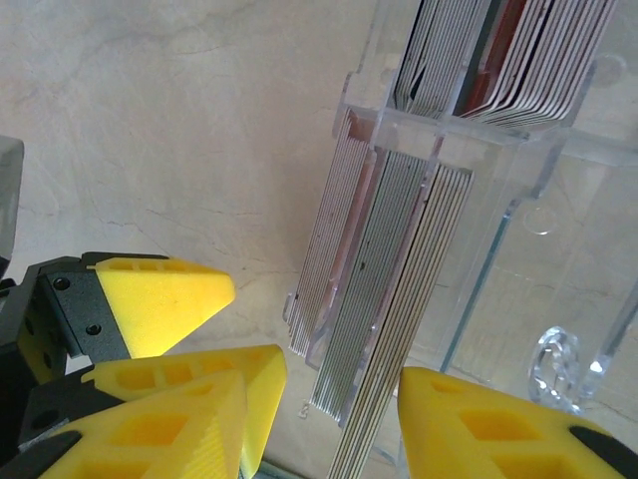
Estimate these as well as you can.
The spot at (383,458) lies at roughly 21 cm from the camera.
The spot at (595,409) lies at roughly 16 cm from the camera.
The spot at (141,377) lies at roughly 11 cm from the camera.
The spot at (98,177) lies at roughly 27 cm from the camera.
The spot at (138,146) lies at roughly 25 cm from the camera.
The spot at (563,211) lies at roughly 15 cm from the camera.
